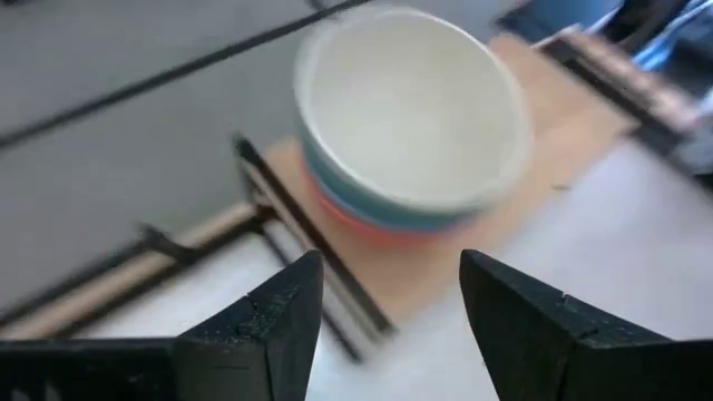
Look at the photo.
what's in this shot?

A blurry view of what looks like a few stacked bowls on a tan board, with two gripper fingers at the bottom edge.

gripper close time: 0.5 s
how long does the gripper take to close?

0.5 s

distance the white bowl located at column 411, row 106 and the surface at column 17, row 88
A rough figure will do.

~76 inches

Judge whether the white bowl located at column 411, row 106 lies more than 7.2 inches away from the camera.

yes

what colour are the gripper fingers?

black

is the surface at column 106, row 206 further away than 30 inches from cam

yes

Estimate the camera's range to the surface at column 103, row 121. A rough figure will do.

~57 inches

